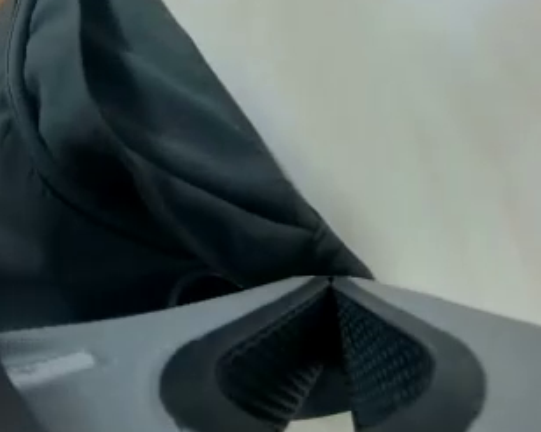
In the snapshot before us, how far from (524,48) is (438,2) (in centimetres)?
10.5

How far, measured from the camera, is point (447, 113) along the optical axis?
5.99 inches

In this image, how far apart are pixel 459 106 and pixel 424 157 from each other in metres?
0.056

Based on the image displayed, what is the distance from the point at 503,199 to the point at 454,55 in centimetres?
13.5

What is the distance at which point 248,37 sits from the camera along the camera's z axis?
0.216 meters

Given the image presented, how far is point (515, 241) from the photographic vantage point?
0.398 ft

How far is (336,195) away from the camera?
0.540 feet

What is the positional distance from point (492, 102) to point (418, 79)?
0.064 meters

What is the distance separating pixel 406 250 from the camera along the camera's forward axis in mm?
144

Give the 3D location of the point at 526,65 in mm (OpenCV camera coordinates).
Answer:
(228, -125, 140)

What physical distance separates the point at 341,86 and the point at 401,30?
9.3cm

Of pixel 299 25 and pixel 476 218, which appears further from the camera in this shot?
pixel 299 25

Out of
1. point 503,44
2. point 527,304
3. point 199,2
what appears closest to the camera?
point 527,304

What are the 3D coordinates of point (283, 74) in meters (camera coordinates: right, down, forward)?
(0.007, -0.114, 0.196)

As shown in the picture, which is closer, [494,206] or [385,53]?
[494,206]

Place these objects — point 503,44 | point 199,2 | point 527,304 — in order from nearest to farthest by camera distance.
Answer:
1. point 527,304
2. point 503,44
3. point 199,2

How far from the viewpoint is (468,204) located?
13.6 centimetres

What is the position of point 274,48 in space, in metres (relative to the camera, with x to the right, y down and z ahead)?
(-0.002, -0.146, 0.205)

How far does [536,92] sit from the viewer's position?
0.133 meters

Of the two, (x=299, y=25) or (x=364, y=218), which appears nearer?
(x=364, y=218)

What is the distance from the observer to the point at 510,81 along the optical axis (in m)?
0.143

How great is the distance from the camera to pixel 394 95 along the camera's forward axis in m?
0.167

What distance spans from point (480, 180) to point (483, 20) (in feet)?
0.637
